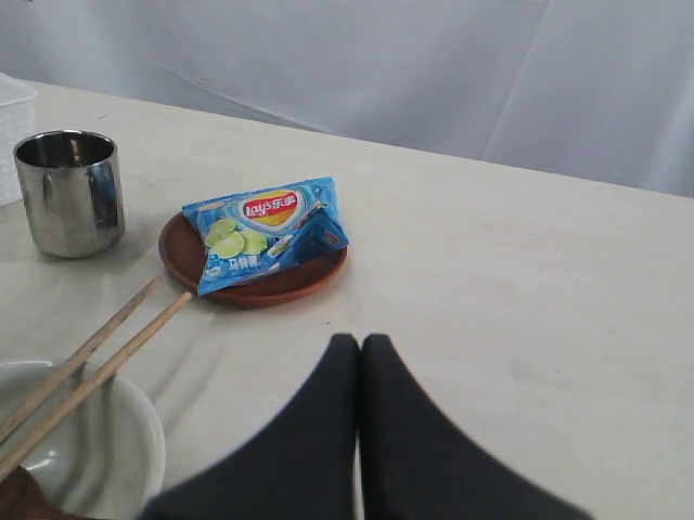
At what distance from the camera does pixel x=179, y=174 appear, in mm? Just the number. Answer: 550
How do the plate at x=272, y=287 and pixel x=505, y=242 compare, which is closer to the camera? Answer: plate at x=272, y=287
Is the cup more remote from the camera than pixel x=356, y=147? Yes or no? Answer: No.
